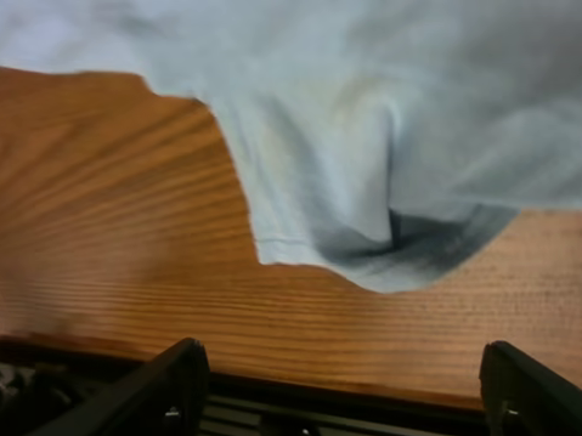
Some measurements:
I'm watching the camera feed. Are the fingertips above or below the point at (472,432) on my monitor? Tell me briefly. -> The fingertips appear above the point at (472,432) in the picture.
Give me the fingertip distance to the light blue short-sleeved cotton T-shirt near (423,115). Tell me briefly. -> Approximately 10.4 centimeters.
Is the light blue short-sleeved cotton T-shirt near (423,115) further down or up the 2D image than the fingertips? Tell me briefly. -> In the 2D image, the light blue short-sleeved cotton T-shirt near (423,115) appears further up.
